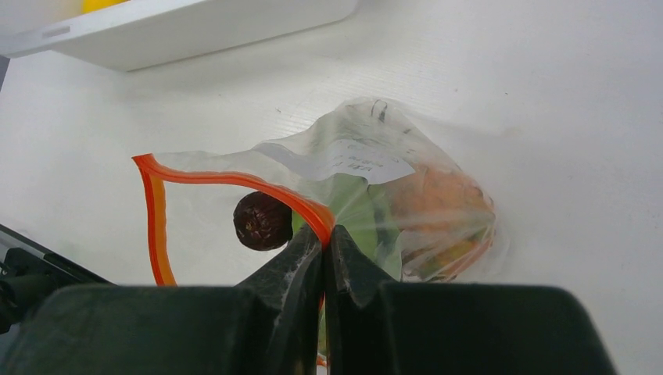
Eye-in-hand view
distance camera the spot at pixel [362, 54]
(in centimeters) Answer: Roughly 39.1 centimetres.
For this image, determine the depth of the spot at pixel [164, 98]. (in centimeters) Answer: Roughly 45.1 centimetres.
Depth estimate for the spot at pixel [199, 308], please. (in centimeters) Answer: Roughly 3.3 centimetres.
